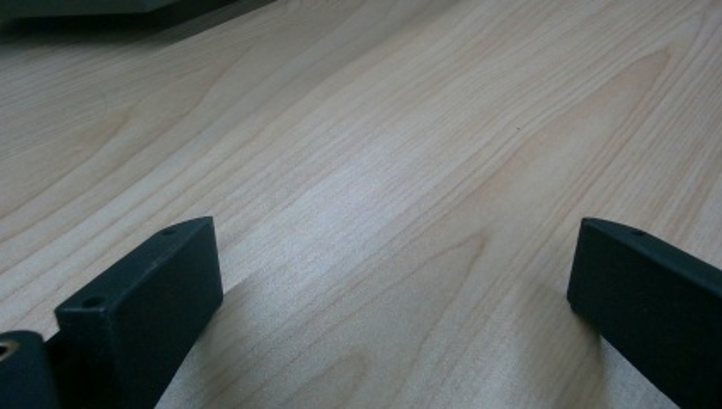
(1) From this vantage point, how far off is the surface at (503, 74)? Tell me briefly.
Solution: 15.4 centimeters, roughly.
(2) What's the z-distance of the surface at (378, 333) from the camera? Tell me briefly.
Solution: Around 9.1 centimeters.
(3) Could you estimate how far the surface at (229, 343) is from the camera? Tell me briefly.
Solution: Maybe 8.9 centimeters.
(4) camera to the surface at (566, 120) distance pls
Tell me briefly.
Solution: Estimated at 13.8 centimeters.
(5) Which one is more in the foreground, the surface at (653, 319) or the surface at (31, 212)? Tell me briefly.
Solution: That would be the surface at (653, 319).
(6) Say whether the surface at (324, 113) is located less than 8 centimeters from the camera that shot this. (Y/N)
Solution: N
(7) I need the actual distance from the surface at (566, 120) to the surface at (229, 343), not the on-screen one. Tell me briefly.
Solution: 13.6 centimeters or so.
